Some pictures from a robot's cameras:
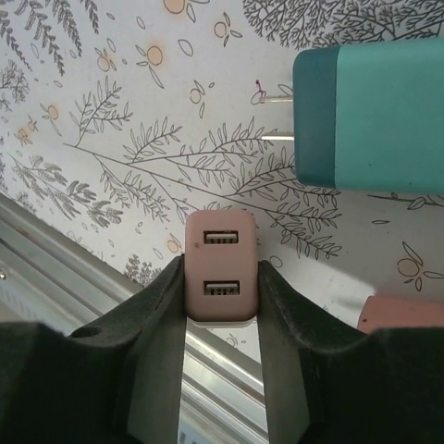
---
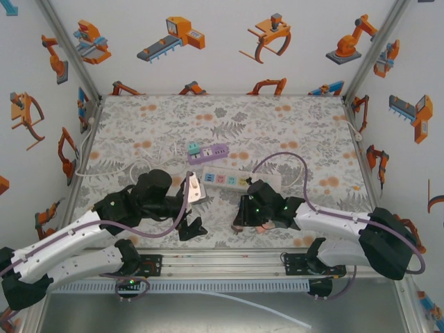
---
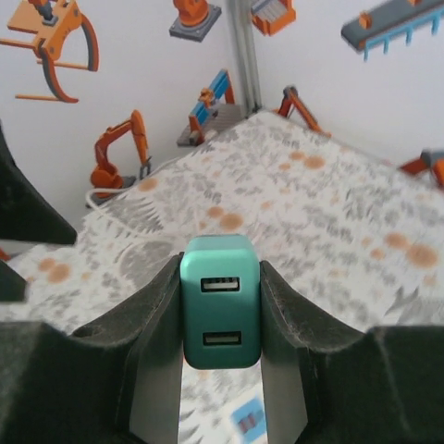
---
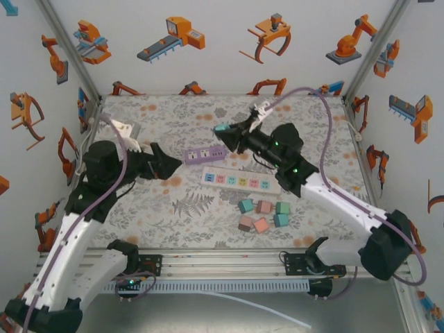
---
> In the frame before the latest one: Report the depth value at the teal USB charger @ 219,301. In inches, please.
4.5 in
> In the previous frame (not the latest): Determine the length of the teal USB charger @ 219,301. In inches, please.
1.8 in
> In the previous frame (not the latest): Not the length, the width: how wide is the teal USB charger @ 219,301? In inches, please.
0.8 in
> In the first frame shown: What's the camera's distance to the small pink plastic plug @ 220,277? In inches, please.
5.1 in
